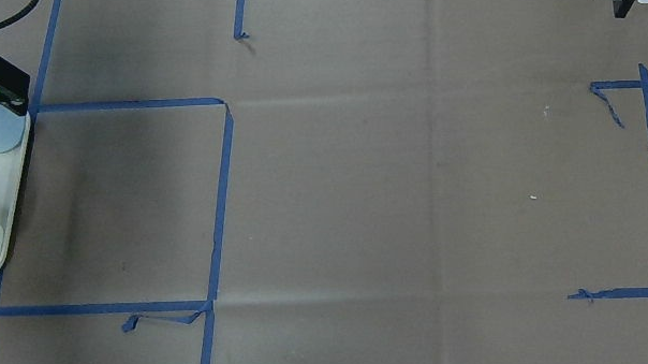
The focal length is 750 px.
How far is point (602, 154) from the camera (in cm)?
84.1
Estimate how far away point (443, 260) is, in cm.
80.2
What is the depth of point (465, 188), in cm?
83.3
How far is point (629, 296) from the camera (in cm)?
77.5
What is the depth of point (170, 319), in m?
0.79
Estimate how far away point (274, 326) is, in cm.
78.3
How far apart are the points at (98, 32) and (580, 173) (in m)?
0.62
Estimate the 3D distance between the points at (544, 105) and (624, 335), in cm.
26.4
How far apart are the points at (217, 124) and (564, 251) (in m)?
0.42
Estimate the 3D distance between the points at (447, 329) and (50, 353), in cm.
41.5
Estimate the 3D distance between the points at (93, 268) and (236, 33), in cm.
31.9
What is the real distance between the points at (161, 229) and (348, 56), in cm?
29.2
